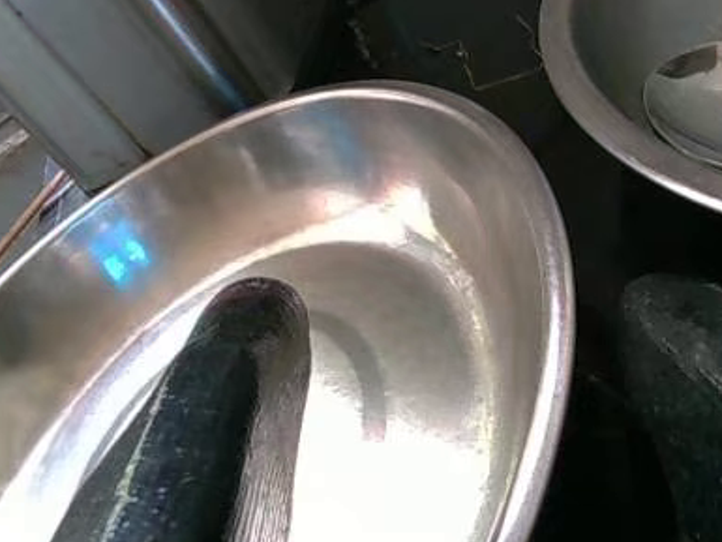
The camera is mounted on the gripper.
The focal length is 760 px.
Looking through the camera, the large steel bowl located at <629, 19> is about 6.5 inches away.
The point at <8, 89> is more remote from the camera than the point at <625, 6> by 4.0 inches.
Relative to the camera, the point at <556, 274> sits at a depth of 4.4 inches.
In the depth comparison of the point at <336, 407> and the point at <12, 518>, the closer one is the point at <336, 407>.
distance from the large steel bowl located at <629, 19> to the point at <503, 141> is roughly 2.1 inches
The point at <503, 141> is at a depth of 5.5 inches.
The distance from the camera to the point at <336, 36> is 11.4 inches.
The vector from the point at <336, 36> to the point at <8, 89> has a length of 4.8 inches.
